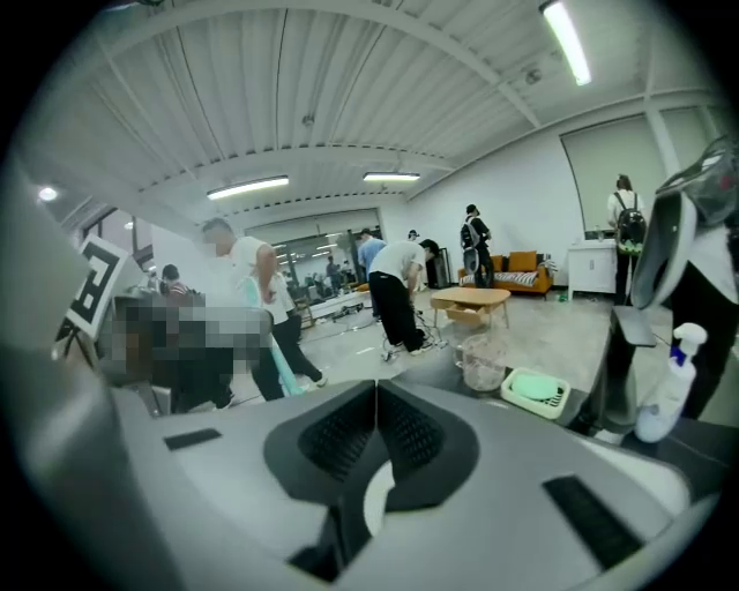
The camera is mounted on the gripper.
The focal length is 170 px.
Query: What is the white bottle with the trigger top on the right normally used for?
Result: It is normally used for spraying liquid, such as a cleaner or water.
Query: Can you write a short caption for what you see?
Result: Several people stand and bend over in a bright room, seen in a fisheye view above a gripper.
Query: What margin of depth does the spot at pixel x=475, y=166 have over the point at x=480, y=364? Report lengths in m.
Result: 2.56m
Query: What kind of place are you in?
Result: You are in a large indoor room with white walls, a pale shiny floor and long ceiling lights.
